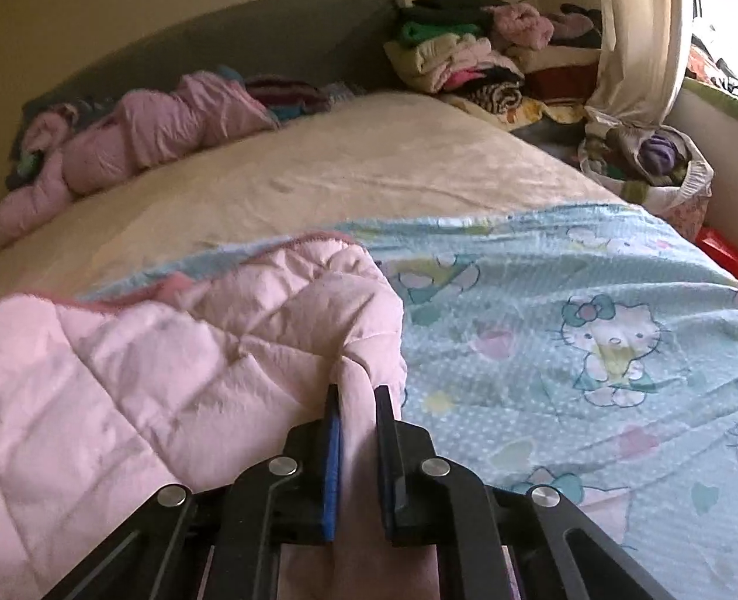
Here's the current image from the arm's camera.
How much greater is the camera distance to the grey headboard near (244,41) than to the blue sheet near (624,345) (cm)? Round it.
105
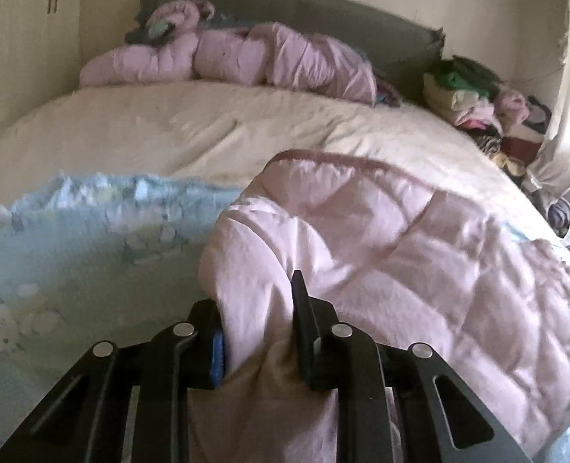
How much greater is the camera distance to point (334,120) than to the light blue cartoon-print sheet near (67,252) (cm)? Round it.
53
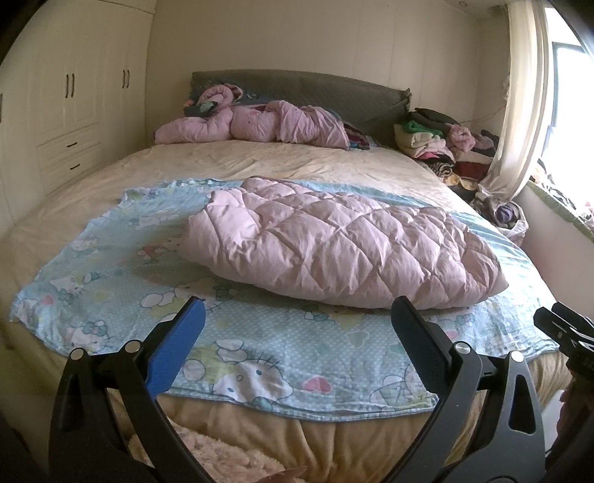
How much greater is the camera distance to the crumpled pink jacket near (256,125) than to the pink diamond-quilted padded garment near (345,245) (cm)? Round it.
107
